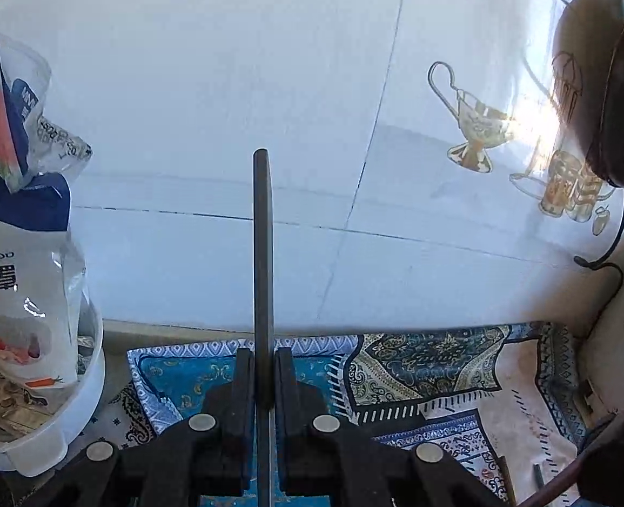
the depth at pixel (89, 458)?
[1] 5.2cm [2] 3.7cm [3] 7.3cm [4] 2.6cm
[1] 5.2cm
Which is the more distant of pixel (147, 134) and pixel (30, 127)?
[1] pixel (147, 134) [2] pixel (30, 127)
[1] pixel (147, 134)
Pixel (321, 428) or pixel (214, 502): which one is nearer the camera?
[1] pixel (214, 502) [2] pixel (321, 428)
[2] pixel (321, 428)
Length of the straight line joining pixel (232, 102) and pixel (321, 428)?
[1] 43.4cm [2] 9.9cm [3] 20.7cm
[3] 20.7cm
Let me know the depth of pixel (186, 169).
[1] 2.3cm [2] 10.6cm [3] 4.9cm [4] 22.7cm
[4] 22.7cm
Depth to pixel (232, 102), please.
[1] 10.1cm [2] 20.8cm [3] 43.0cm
[2] 20.8cm
